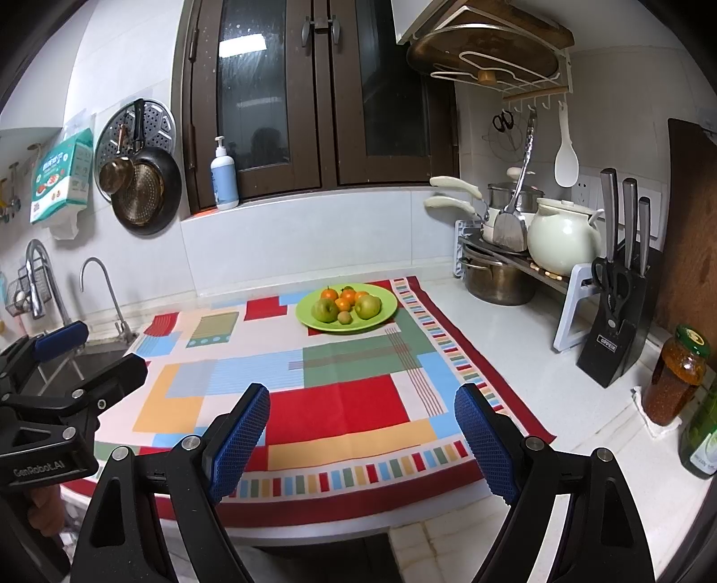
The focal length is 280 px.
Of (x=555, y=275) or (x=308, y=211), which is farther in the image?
(x=308, y=211)

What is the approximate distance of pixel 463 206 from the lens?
60.9 centimetres

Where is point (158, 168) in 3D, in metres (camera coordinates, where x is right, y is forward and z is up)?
(-0.471, 0.445, 0.322)

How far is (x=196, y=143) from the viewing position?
0.534m

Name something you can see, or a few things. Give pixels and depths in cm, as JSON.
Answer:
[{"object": "fruits", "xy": [345, 305], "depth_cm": 58.5}, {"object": "patchwork cloth", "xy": [336, 404], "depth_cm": 36.8}]

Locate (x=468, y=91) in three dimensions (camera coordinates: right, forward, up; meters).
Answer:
(0.291, 0.542, 0.596)

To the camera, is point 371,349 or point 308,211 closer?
point 371,349

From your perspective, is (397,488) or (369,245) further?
(369,245)

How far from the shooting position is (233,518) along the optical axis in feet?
0.676

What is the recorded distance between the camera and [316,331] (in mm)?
548

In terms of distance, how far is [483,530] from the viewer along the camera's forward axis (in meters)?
0.185

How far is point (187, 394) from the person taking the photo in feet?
1.251

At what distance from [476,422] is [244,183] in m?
0.732

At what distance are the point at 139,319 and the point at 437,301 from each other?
0.834m

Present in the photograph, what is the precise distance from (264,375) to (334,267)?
0.362 meters

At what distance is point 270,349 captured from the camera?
1.629ft

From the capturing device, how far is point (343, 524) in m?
0.211

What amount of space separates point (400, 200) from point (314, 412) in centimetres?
54.1
